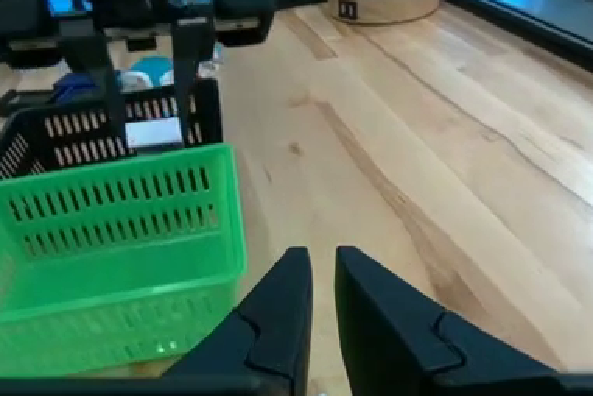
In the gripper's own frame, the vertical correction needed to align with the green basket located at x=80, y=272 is 9.8 centimeters down.
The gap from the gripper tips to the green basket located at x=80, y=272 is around 23.8 centimeters.
